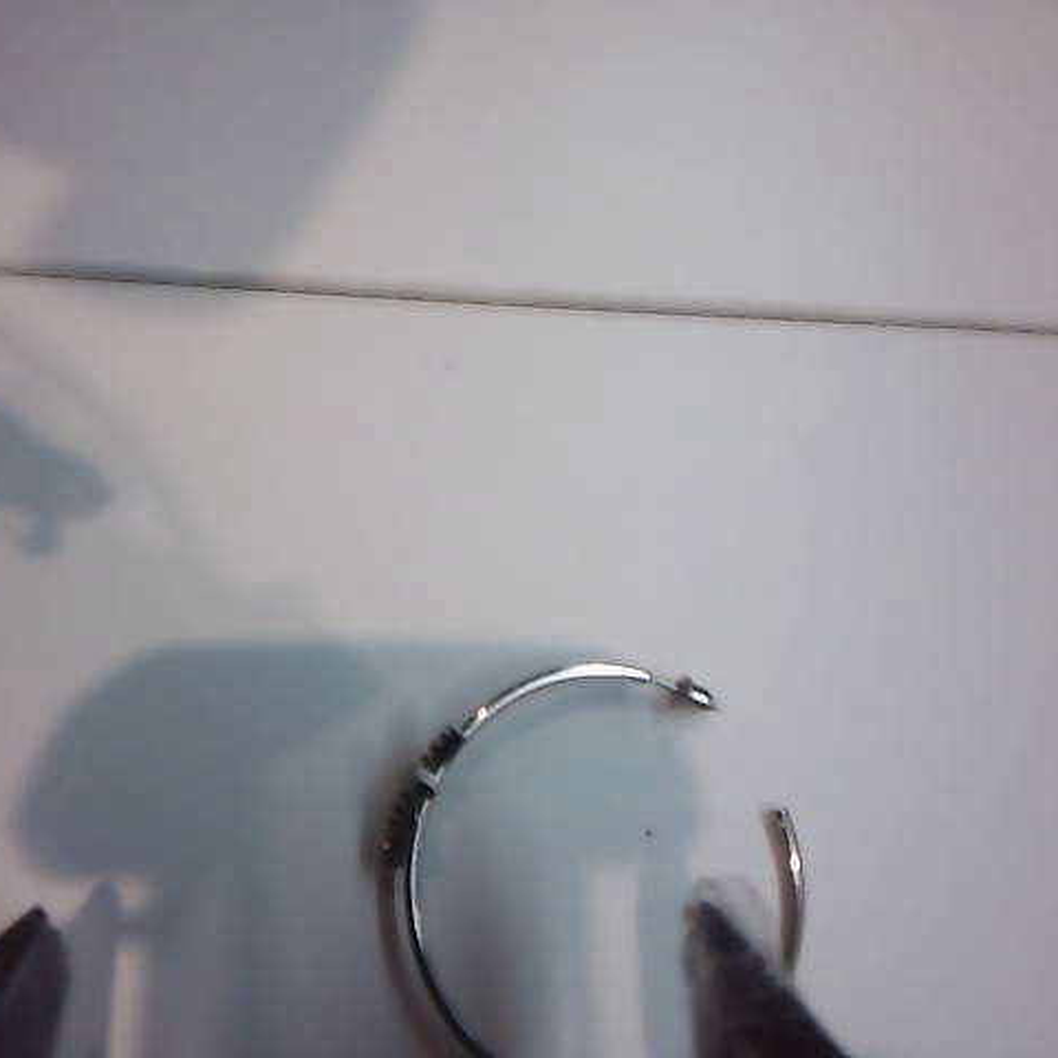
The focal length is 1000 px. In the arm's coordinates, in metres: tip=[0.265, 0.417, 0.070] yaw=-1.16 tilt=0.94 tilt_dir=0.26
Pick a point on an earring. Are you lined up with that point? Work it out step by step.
Earring: pixel (519, 847)
Spot straight below the gripper: (353, 916)
Offset right in the image ≈ 0.020 m
Offset up in the image ≈ 0.009 m
Image right, in the arm's axes = (cos(yaw), sin(yaw)) = (cos(-1.16), sin(-1.16)) = (0.399, -0.917)
Image up, in the arm's axes = (-sin(yaw), cos(yaw)) = (0.917, 0.399)
Move = offset right × image right + offset up × image up = 0.020 × (0.399, -0.917) + 0.009 × (0.917, 0.399) = (0.016, -0.015) m
Target = tip + move = (0.265, 0.417) + (0.016, -0.015) = (0.281, 0.402) m
Distance to move = √(0.016² + (-0.015)²) = 0.022 m
Lined up (within 0.02 m)? 0.022 ≥ 0.02, so no
